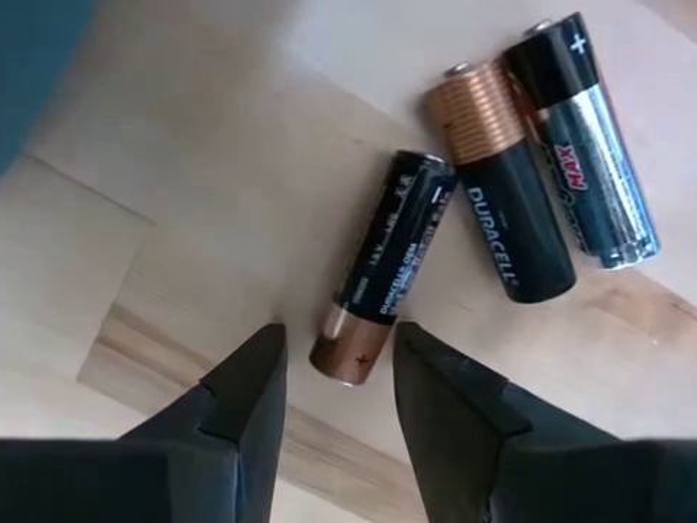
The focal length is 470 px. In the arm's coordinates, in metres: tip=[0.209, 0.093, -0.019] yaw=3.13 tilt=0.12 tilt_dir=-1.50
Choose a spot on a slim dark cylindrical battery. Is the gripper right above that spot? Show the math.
Slim dark cylindrical battery: pixel (391, 265)
Spot straight below the gripper: (333, 345)
Error right in the image ≈ 0.009 m
Error up in the image ≈ 0.023 m
Image right, in the arm's axes = (cos(yaw), sin(yaw)) = (cos(3.13), sin(3.13)) = (-1.000, 0.012)
Image up, in the arm's axes = (-sin(yaw), cos(yaw)) = (-0.012, -1.000)
Move = error right × image right + error up × image up = 0.009 × (-1.000, 0.012) + 0.023 × (-0.012, -1.000) = (-0.009, -0.023) m
Target = tip + move = (0.209, 0.093) + (-0.009, -0.023) = (0.200, 0.070) m
Length of the move = √((-0.009)² + (-0.023)²) = 0.025 m
Lined up (within 0.02 m)? 0.025 ≥ 0.02, so no
